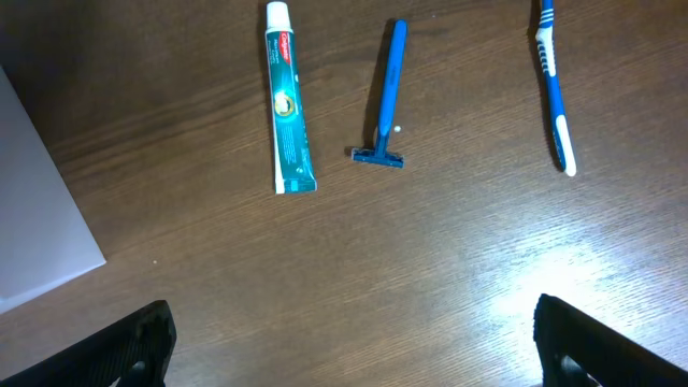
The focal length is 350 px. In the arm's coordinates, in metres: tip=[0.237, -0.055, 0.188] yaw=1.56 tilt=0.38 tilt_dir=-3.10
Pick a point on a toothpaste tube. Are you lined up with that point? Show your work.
Toothpaste tube: pixel (295, 176)
Spot straight below the gripper: (347, 222)
Gap right in the image: about -0.042 m
Gap up in the image: about 0.039 m
Image right, in the arm's axes = (cos(yaw), sin(yaw)) = (cos(1.56), sin(1.56)) = (0.011, 1.000)
Image up, in the arm's axes = (-sin(yaw), cos(yaw)) = (-1.000, 0.011)
Move = gap right * image right + gap up * image up = -0.042 * (0.011, 1.000) + 0.039 * (-1.000, 0.011) = (-0.039, -0.042) m
Goal = tip + move = (0.237, -0.055) + (-0.039, -0.042) = (0.198, -0.097) m
Length of the move = sqrt((-0.039)^2 + (-0.042)^2) = 0.057 m
Lined up (within 0.02 m)? 0.057 >= 0.02, so no
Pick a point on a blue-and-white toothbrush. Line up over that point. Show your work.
Blue-and-white toothbrush: pixel (545, 41)
Spot straight below the gripper: (347, 222)
Gap right in the image: about 0.153 m
Gap up in the image: about 0.146 m
Image right, in the arm's axes = (cos(yaw), sin(yaw)) = (cos(1.56), sin(1.56)) = (0.011, 1.000)
Image up, in the arm's axes = (-sin(yaw), cos(yaw)) = (-1.000, 0.011)
Move = gap right * image right + gap up * image up = 0.153 * (0.011, 1.000) + 0.146 * (-1.000, 0.011) = (-0.144, 0.155) m
Goal = tip + move = (0.237, -0.055) + (-0.144, 0.155) = (0.093, 0.100) m
Length of the move = sqrt((-0.144)^2 + 0.155^2) = 0.212 m
Lined up to begin with (within 0.02 m)? 0.212 >= 0.02, so no
